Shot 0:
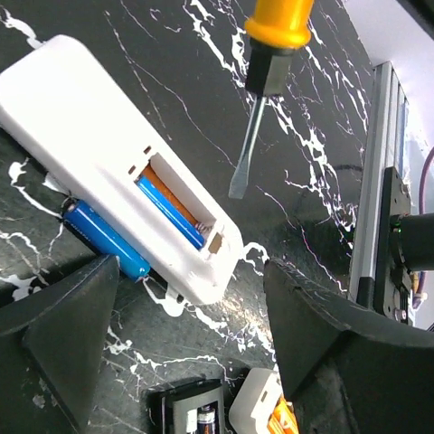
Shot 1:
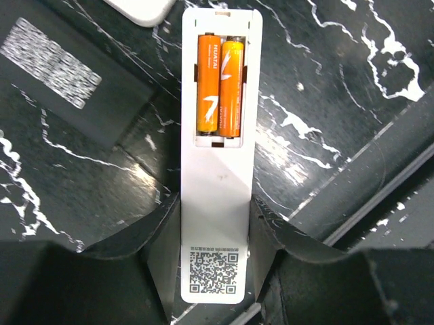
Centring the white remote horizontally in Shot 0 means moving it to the right.
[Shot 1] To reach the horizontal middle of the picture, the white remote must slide right.
